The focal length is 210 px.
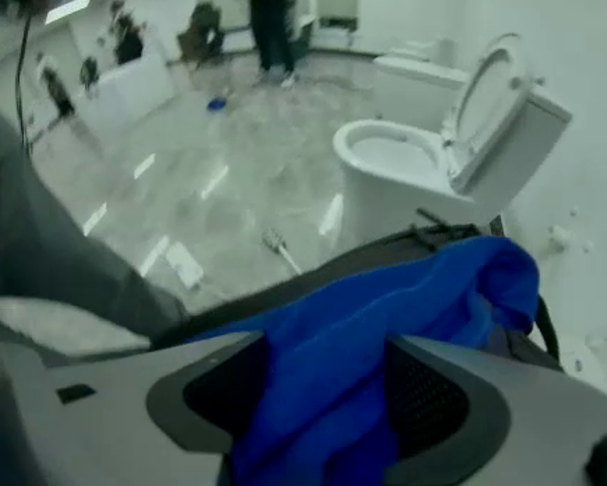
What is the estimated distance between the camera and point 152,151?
1.369 m

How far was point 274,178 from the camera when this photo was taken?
115.2 cm

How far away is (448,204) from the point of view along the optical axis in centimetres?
53.1

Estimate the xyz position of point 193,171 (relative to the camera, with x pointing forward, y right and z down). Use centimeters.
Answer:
(120.8, -69.3, -44.1)

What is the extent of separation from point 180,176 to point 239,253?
722 millimetres

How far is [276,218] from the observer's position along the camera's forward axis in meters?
0.993

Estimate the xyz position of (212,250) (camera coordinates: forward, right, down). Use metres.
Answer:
(0.901, -0.400, 0.036)

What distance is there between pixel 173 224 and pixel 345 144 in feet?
2.926

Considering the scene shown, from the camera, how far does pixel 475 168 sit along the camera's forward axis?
40.8cm

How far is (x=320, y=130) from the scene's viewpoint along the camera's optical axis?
143.9 centimetres

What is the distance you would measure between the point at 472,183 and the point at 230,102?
214.6cm

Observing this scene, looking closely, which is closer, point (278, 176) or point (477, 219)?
point (477, 219)

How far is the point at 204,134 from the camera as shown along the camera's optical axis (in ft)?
4.780

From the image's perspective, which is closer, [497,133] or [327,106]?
[497,133]

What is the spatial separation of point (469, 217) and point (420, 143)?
35.6cm

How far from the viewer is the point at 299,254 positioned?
890mm
